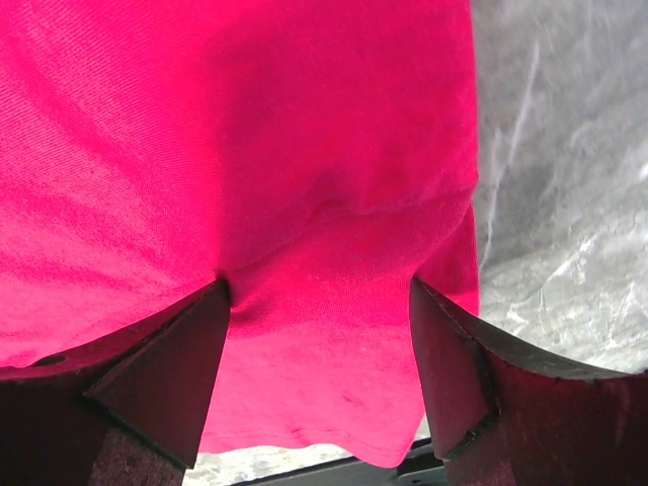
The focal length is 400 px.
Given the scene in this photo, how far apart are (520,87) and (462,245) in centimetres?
5.2

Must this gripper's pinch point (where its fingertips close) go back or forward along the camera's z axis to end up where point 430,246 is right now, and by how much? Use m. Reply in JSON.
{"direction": "back", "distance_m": 0.020}

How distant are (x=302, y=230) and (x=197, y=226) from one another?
0.108 feet

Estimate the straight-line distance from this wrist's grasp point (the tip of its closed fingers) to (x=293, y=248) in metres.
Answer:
0.024

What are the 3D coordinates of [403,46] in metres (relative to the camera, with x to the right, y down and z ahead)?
(0.017, -0.046, 0.093)

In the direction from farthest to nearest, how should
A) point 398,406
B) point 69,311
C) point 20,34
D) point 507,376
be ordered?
point 398,406
point 69,311
point 20,34
point 507,376

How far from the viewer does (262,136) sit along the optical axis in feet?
0.352

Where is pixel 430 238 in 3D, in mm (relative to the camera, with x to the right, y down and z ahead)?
(31, -1, 127)

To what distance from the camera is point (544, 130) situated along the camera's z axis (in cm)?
10.9

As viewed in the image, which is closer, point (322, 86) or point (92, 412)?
point (92, 412)

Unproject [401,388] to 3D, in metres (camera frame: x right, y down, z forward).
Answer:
(0.033, 0.070, 0.190)

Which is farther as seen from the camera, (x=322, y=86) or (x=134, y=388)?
(x=322, y=86)

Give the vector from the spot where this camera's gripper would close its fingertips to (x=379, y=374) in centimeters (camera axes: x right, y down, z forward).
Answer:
(2.7, 4.3, 3.3)

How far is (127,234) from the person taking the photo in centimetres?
12.9

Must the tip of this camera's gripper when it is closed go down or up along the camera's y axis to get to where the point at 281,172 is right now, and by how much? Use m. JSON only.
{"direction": "up", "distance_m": 0.038}

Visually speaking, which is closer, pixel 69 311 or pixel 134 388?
pixel 134 388

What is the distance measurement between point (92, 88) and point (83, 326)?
0.105 m

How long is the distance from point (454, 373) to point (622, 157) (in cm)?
8.2

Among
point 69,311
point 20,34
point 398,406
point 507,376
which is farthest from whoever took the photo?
point 398,406

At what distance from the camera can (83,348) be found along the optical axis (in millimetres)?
85

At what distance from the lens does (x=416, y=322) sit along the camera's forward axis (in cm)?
13.4

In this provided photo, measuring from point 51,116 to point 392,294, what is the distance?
11.6 cm

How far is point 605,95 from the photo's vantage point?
0.103 m

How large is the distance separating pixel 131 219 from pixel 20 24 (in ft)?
0.183

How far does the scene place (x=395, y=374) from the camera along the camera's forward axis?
18.2 centimetres

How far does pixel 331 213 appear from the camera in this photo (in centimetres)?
12.4

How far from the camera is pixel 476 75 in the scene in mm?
100
